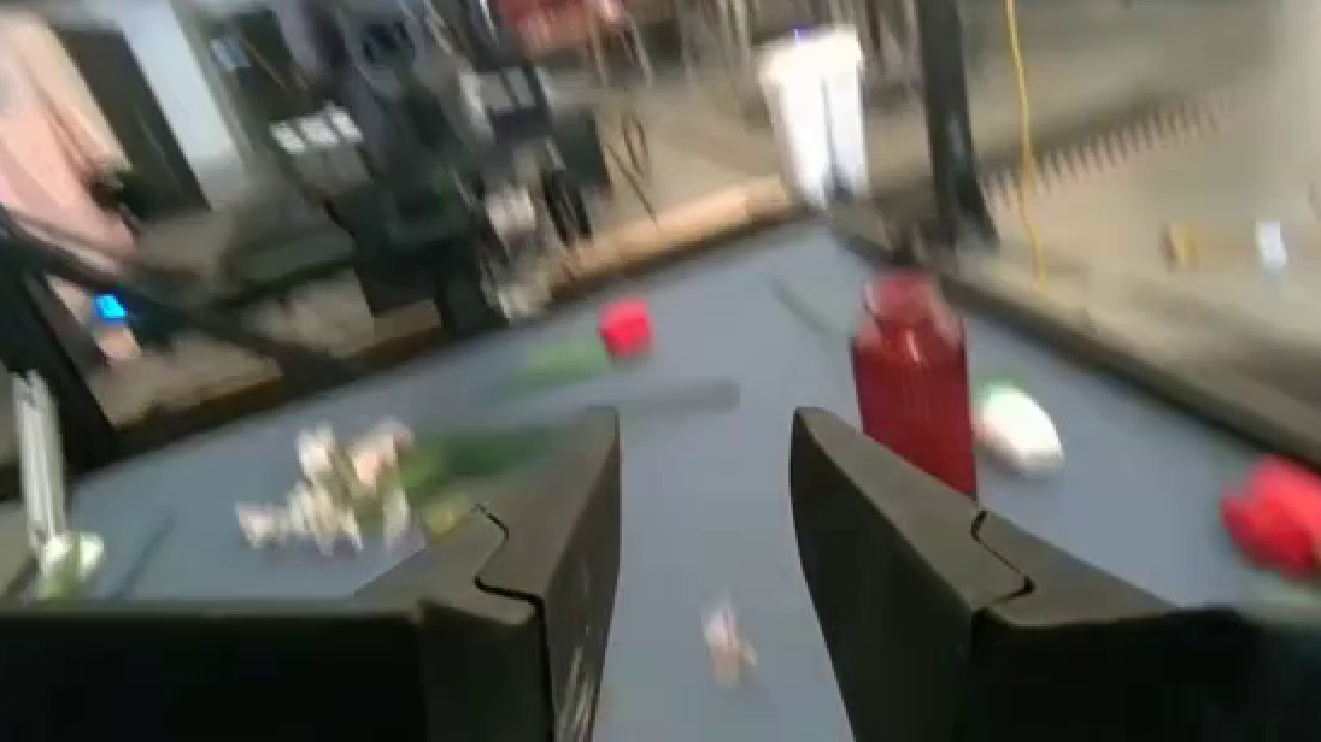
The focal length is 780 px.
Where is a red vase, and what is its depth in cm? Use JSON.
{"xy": [909, 336], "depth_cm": 35.1}
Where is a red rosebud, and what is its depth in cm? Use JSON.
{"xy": [1290, 528], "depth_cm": 33.0}
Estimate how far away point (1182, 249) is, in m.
2.440
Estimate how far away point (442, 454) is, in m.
0.591
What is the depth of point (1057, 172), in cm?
326.5
